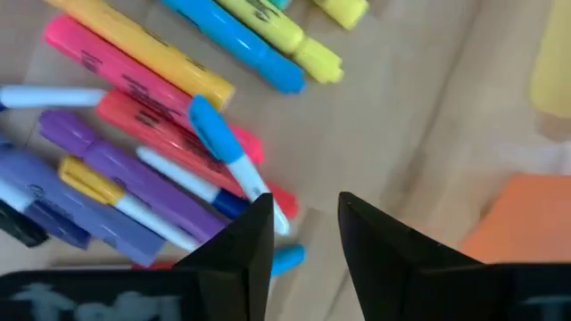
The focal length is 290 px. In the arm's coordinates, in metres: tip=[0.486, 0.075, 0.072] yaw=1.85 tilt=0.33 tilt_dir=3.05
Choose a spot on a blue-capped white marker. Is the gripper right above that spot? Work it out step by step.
Blue-capped white marker: pixel (223, 146)
Where the gripper would land: (286, 182)
Error right in the picture ≈ -0.036 m
Error up in the picture ≈ 0.024 m
Picture right, in the arm's axes = (cos(yaw), sin(yaw)) = (cos(1.85), sin(1.85)) = (-0.276, 0.961)
Picture up, in the arm's axes = (-sin(yaw), cos(yaw)) = (-0.961, -0.276)
Move = error right × picture right + error up × picture up = -0.036 × (-0.276, 0.961) + 0.024 × (-0.961, -0.276) = (-0.013, -0.041) m
Target = tip + move = (0.486, 0.075) + (-0.013, -0.041) = (0.473, 0.034) m
Length of the move = √((-0.013)² + (-0.041)²) = 0.043 m
Lined up (within 0.02 m)? 0.043 ≥ 0.02, so no
